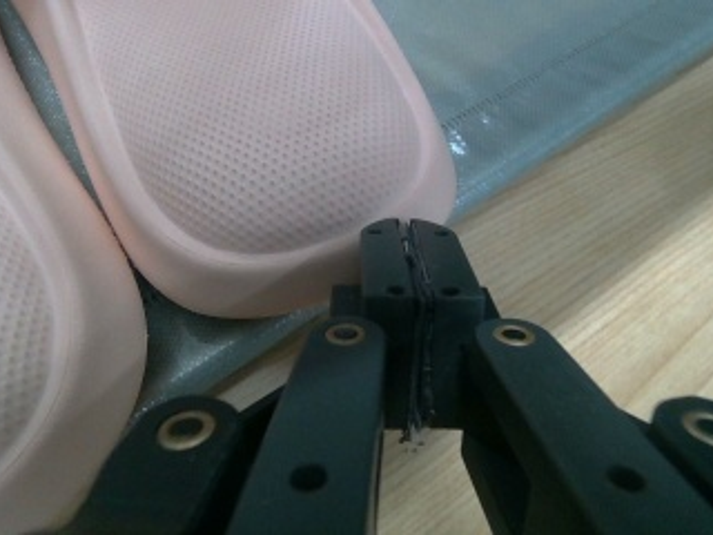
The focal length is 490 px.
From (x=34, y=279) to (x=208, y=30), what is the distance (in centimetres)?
7.6

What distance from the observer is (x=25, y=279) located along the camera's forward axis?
0.314 ft

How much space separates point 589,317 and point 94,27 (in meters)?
0.155

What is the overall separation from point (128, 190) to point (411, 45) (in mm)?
114

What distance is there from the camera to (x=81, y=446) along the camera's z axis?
8.9cm

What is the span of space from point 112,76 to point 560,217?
0.131 meters

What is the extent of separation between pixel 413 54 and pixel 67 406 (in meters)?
0.149

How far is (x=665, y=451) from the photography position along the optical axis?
5.5 cm

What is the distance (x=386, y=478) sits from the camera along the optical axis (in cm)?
11.5

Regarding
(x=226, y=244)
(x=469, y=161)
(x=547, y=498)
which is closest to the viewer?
(x=547, y=498)

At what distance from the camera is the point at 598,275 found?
0.461ft

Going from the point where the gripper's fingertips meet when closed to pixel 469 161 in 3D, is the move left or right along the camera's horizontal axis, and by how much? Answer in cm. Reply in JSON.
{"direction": "right", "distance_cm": 2.7}

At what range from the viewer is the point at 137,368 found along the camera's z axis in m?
0.101

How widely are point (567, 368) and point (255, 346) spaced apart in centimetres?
8.1

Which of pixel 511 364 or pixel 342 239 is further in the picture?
pixel 342 239

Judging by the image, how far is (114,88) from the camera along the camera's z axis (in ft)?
0.393

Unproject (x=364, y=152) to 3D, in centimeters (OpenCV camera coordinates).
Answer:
(0.2, -2.7, 11.4)

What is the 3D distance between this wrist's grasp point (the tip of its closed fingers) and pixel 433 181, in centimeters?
1.8

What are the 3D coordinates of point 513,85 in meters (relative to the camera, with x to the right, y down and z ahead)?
(0.055, -0.063, 0.167)

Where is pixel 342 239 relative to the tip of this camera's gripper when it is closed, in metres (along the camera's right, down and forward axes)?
(-0.011, -0.002, 0.002)

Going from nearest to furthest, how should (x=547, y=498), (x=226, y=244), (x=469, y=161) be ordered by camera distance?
(x=547, y=498)
(x=226, y=244)
(x=469, y=161)

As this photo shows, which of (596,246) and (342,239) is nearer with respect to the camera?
(342,239)

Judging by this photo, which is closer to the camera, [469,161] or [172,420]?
[172,420]

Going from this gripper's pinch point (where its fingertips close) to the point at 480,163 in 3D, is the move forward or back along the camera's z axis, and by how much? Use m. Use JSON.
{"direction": "forward", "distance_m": 0.042}

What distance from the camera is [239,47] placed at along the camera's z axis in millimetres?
125

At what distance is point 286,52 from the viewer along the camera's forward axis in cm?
12.4

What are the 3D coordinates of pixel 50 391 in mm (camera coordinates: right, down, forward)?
(-55, 22, 88)
